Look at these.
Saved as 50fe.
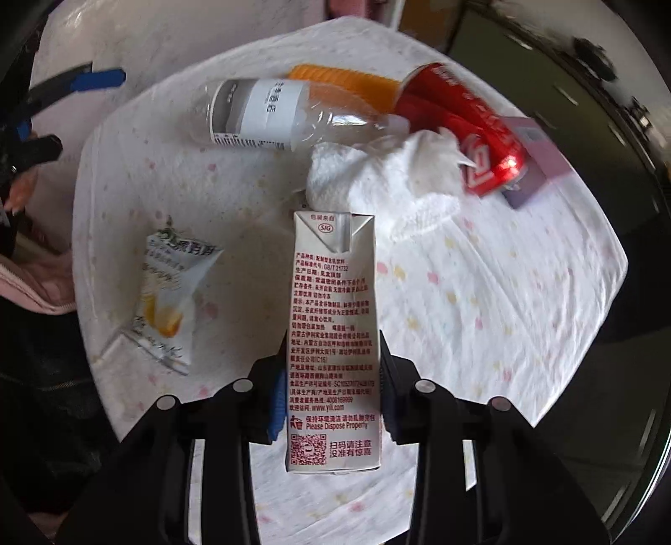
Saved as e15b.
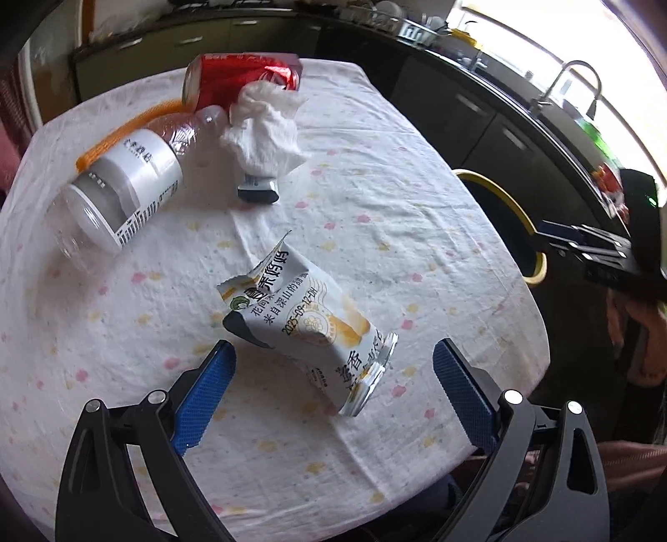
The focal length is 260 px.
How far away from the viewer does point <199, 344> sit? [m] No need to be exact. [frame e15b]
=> 0.12
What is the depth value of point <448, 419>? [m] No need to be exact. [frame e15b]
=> 0.13
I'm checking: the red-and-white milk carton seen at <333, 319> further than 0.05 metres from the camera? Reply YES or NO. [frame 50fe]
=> YES
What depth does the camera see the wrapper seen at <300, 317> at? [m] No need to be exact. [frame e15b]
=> 0.11
